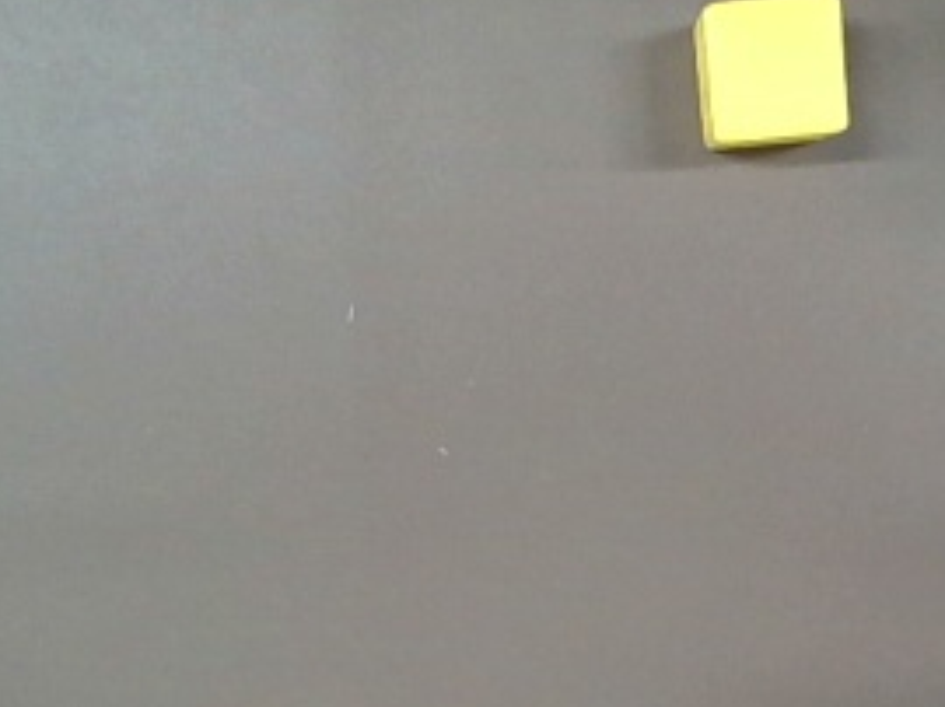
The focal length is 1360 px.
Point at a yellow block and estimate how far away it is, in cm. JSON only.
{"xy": [771, 68], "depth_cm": 48.3}
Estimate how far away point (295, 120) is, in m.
0.543
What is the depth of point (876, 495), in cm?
57.1
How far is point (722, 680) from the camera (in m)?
0.587
